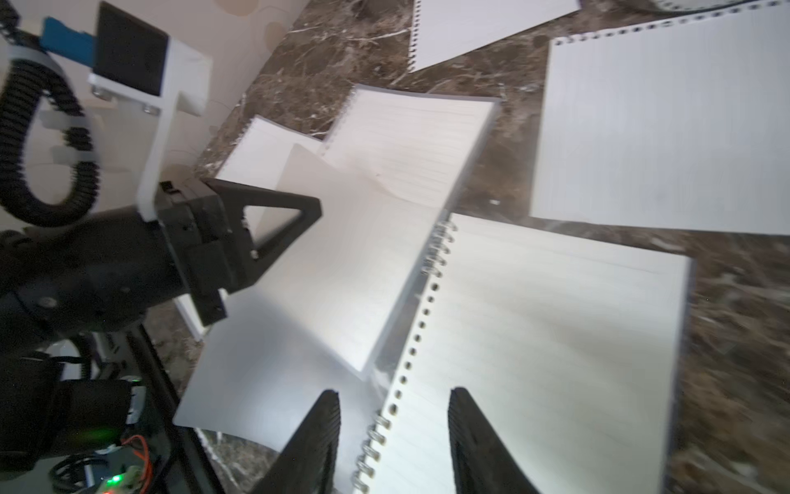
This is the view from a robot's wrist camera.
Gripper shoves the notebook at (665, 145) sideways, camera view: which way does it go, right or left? right
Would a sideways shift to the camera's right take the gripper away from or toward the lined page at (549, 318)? toward
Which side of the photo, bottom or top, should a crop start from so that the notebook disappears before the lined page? top
